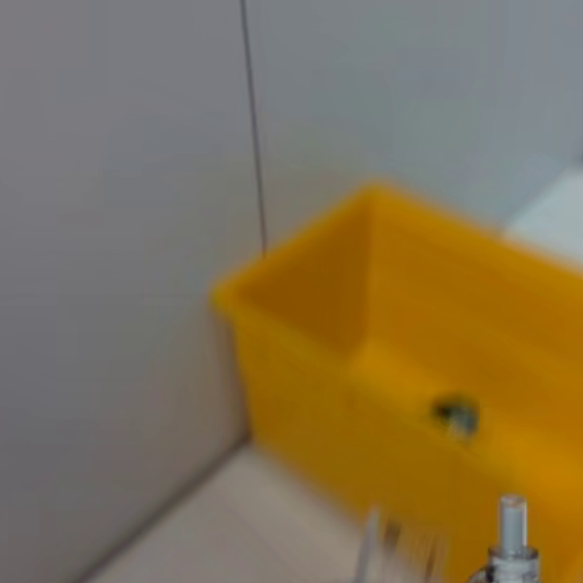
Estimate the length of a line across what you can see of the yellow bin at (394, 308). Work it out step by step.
Physical size ~ 17.3 cm
Opposite edges: (356, 514), (534, 253)
Apparent size = sqrt((534 - 356)**2 + (514 - 253)**2) = 316 px
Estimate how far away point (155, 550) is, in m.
0.447
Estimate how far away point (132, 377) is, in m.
0.411
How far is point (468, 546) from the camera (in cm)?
38.8
